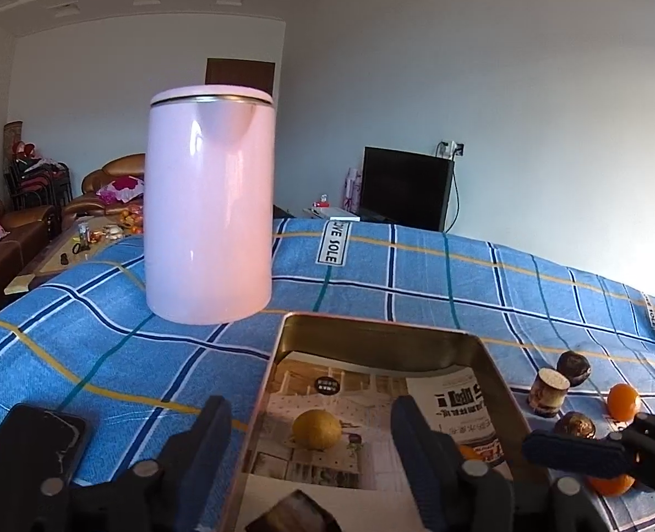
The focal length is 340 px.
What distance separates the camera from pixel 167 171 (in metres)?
0.254

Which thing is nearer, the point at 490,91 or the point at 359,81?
the point at 490,91

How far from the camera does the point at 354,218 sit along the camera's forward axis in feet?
7.454

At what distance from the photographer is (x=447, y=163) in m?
1.567

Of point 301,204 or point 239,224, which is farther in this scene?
point 301,204

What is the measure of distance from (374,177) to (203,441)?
215.6 cm

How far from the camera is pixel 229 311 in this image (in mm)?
304

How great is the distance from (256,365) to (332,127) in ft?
9.842

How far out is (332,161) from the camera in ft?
9.761

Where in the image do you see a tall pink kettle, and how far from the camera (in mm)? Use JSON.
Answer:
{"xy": [209, 205], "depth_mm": 269}

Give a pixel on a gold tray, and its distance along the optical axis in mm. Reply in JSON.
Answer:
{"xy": [375, 326], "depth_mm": 242}

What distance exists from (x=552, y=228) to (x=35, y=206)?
4.202 m

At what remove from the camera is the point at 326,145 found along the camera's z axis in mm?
3048

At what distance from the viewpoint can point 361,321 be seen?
24.1 centimetres

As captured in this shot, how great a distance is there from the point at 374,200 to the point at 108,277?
196.8cm

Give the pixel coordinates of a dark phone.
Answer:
(17, 486)

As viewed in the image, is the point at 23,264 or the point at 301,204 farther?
the point at 301,204

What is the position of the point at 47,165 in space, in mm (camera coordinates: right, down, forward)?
(-2983, -1252, 2614)

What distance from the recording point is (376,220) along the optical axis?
2.127 m

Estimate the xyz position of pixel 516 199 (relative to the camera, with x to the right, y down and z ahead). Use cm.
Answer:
(89.8, -34.7, 141.1)

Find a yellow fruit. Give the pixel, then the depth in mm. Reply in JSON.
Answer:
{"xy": [317, 429], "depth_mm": 167}
